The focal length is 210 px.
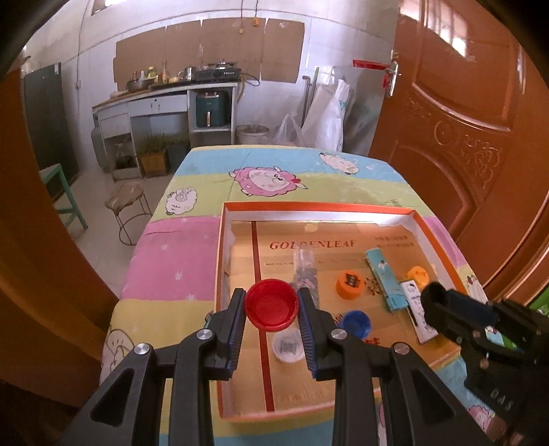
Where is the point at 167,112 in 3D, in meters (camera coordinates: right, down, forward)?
(-0.753, -0.916, 1.174)

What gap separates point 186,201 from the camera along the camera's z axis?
301 millimetres

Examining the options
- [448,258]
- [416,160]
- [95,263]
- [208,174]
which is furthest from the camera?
[95,263]

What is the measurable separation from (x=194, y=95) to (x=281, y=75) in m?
0.818

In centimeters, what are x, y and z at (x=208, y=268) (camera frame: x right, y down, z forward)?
(-6.9, 3.1, 22.0)

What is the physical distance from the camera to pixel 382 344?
0.170m

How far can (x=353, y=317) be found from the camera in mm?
177

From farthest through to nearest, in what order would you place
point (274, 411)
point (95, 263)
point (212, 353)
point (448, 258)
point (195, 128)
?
point (195, 128) → point (95, 263) → point (448, 258) → point (274, 411) → point (212, 353)

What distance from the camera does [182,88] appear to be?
1048mm

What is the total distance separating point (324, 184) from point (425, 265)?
226mm

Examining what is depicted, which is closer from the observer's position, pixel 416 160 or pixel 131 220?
pixel 416 160

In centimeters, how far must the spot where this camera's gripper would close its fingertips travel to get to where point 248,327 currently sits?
6.8

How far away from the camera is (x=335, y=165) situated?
17.32 inches

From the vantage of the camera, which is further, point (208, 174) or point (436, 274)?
point (208, 174)

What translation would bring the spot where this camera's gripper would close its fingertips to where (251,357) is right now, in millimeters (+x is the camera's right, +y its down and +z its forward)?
(-18, 65, 29)

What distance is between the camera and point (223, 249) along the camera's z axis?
0.220 metres

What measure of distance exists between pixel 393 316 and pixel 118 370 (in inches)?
9.35

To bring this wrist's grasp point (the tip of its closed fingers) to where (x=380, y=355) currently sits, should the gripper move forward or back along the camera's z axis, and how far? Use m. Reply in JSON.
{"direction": "back", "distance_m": 0.065}

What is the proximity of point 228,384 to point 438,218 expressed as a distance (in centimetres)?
76.8

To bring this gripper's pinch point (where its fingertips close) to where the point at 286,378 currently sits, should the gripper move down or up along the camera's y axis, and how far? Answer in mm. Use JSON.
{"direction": "down", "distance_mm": 81}

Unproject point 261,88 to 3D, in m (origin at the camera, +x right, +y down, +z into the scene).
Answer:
(-0.100, -1.327, 1.504)

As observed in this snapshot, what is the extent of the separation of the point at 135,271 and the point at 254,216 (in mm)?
163

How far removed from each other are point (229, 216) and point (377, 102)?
1.438 meters

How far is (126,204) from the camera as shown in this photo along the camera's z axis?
2.929 ft

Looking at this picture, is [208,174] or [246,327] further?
[208,174]

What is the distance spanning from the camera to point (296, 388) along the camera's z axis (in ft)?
0.467

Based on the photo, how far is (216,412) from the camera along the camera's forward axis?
0.120m
